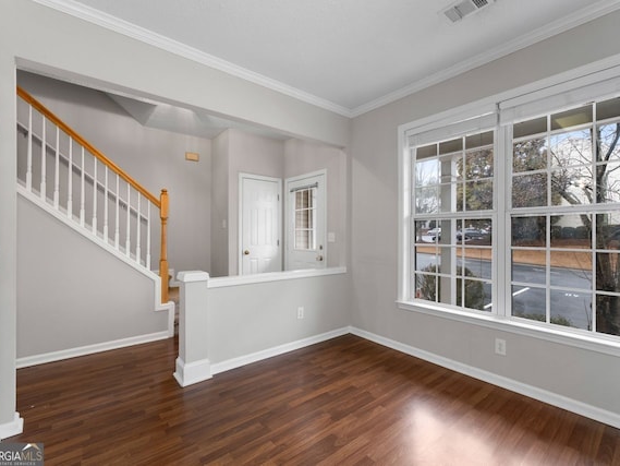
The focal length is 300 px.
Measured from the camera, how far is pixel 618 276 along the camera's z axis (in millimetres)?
1938

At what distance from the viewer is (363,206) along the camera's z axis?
3.61m

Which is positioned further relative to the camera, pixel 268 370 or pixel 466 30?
pixel 268 370

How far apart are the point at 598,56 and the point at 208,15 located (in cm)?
272

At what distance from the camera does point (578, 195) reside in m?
2.10

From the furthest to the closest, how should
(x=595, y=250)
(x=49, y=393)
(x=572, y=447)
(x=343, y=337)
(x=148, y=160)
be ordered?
(x=148, y=160)
(x=343, y=337)
(x=49, y=393)
(x=595, y=250)
(x=572, y=447)

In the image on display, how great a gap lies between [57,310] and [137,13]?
2816 millimetres

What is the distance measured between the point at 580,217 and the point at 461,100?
138 cm

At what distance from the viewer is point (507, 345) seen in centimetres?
237

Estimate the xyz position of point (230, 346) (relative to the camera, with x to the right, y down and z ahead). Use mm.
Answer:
(-747, 1074, 2842)

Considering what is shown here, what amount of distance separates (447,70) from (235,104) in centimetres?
201

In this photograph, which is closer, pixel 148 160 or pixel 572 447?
pixel 572 447

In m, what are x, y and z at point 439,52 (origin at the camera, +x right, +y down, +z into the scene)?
(1.12, -1.55, 2.49)

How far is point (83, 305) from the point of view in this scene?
3196 mm

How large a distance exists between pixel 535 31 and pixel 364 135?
1.81 meters

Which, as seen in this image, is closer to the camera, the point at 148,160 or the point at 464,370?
the point at 464,370

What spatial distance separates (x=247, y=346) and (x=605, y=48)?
3.67 meters

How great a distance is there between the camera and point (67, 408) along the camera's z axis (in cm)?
221

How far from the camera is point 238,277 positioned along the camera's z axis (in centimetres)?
289

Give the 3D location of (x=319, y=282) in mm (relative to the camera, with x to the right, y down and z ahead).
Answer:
(124, 588, 3543)

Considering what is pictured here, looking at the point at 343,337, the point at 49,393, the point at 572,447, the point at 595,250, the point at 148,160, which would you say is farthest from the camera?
the point at 148,160

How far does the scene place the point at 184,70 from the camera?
252 cm

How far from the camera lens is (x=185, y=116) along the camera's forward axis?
15.7 ft
